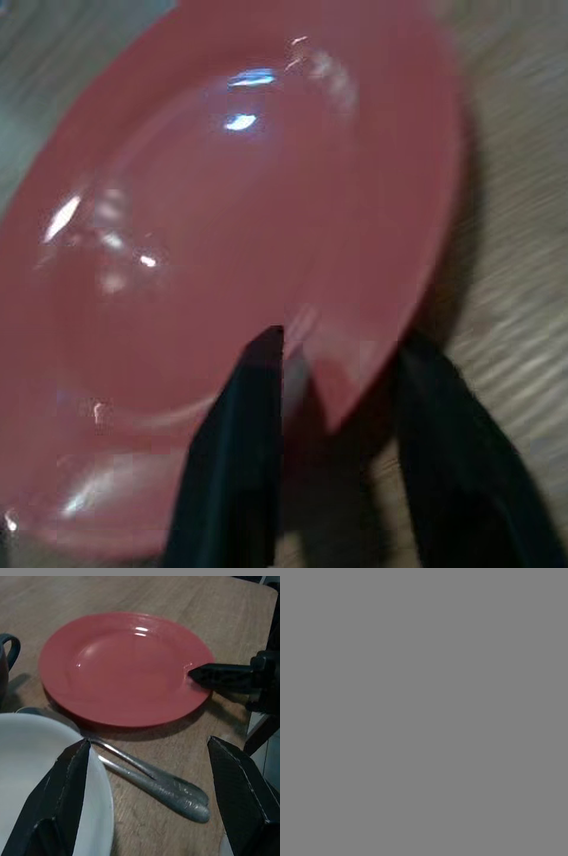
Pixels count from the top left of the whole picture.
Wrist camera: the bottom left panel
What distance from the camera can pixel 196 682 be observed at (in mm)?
284

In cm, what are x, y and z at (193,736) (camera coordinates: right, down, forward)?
(5.4, 2.1, 24.6)

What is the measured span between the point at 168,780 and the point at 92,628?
0.758ft

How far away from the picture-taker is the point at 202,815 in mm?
194

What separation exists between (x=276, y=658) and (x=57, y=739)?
209 mm

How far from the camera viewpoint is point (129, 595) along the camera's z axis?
43.6 cm

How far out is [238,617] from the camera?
0.414 m

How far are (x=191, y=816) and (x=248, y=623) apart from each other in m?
0.338

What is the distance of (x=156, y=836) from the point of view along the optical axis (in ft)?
0.600

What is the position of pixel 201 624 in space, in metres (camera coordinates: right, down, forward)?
(0.098, -0.145, 0.389)

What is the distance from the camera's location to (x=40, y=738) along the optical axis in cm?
18.0

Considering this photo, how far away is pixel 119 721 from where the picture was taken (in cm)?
23.5

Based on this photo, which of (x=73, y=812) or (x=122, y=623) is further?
(x=122, y=623)

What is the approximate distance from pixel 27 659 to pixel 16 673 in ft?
0.087

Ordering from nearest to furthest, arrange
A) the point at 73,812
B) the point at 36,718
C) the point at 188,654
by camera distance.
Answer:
the point at 73,812 < the point at 36,718 < the point at 188,654

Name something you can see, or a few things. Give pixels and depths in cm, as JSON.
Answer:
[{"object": "spoon", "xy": [161, 782], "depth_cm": 20.8}]

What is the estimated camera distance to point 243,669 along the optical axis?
0.802ft

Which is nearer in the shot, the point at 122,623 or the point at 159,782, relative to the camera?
the point at 159,782
